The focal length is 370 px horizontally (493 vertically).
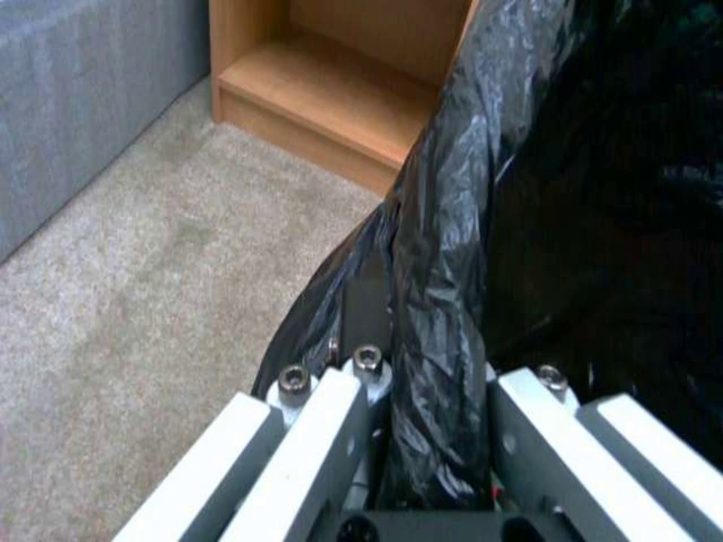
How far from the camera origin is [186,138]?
2.046 ft

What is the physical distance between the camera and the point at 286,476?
7.1 cm

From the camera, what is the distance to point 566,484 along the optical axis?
0.228 feet

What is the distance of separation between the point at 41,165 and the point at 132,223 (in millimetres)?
106

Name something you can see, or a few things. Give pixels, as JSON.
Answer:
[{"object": "crinkly black bag", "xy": [444, 301]}]

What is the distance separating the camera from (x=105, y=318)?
416mm

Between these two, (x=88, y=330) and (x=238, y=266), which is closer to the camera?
(x=88, y=330)

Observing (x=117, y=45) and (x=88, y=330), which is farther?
(x=117, y=45)

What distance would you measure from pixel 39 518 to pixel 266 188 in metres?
0.408

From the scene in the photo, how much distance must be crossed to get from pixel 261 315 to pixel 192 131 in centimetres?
32.7

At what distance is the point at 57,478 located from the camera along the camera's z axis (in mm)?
324

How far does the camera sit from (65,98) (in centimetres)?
43.4

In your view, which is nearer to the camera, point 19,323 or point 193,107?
point 19,323

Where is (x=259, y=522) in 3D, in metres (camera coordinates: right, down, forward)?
(-0.018, 0.033, 0.064)

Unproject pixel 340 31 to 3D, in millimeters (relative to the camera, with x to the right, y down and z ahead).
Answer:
(-43, -393, 808)

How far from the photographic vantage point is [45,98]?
0.410 meters

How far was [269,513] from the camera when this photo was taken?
65 mm

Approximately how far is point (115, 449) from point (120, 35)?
0.401 meters
